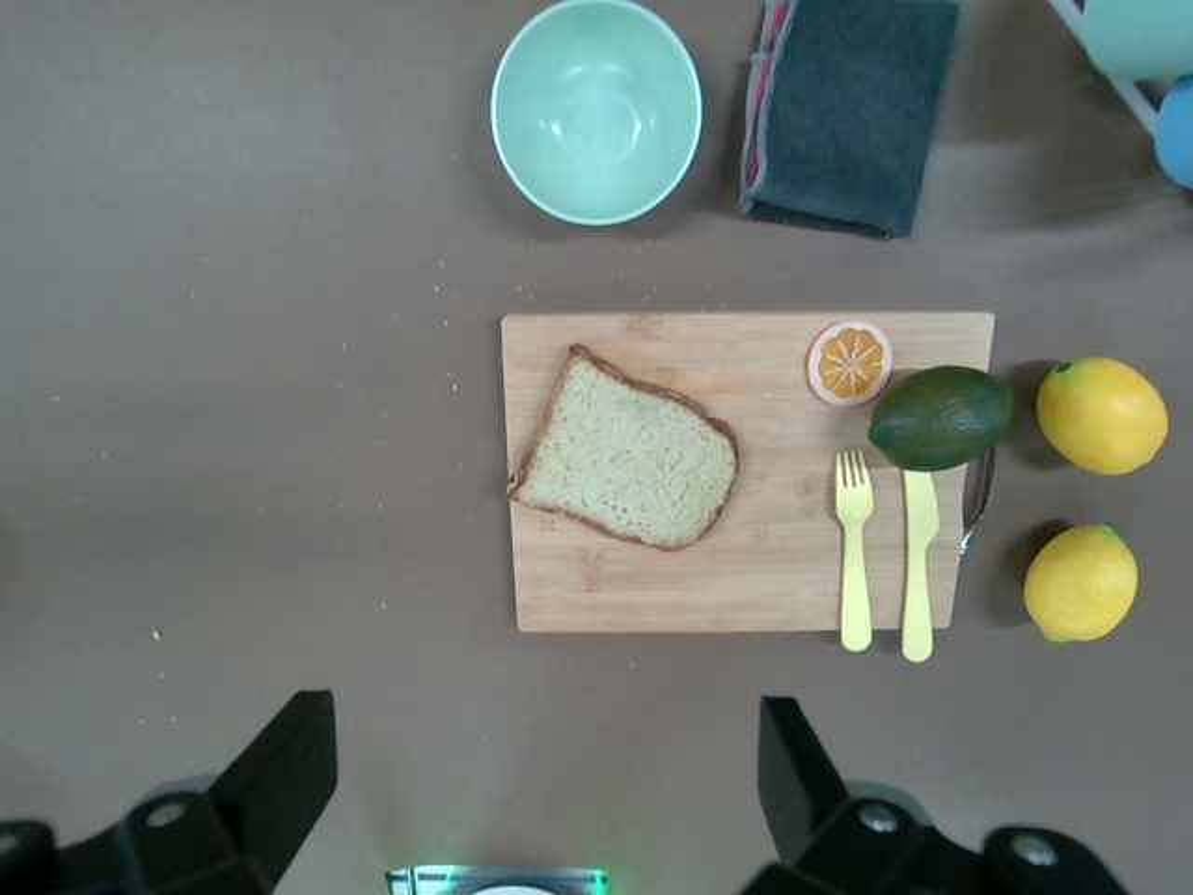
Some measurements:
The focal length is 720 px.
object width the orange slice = 0.056 m
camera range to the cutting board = 0.538 m
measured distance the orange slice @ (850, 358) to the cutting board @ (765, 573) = 0.169 m
